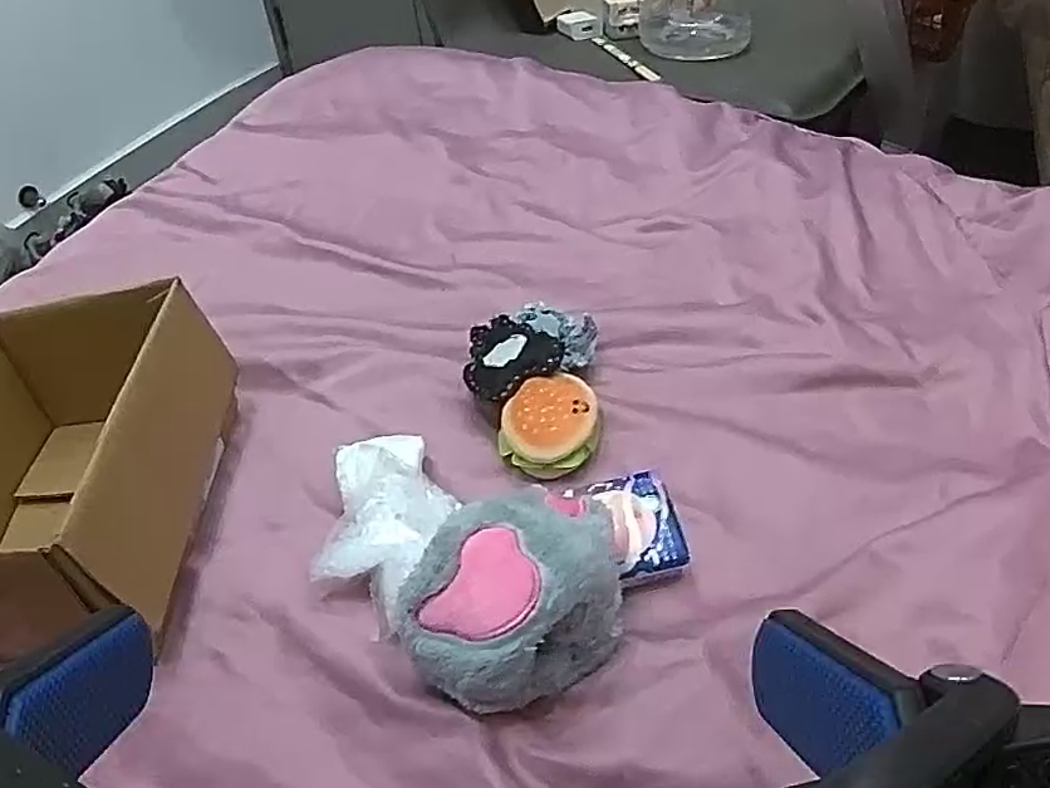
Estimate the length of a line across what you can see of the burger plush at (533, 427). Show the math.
True size ≈ 5.2 cm
Edge pixels: (496, 427), (600, 427)
Size in the image = 600 − 496 = 104 px
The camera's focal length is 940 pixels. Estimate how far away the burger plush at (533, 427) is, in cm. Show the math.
Distance from the camera = focal length × true size / size in the image = 940 × 5.2 / 104 = 47.0 cm
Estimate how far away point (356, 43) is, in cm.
179.1
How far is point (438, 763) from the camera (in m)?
0.367
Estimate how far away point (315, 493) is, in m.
0.500
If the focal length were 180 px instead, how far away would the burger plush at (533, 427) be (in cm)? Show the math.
Distance from the camera = focal length × true size / size in the image = 180 × 5.2 / 104 = 9.0 cm
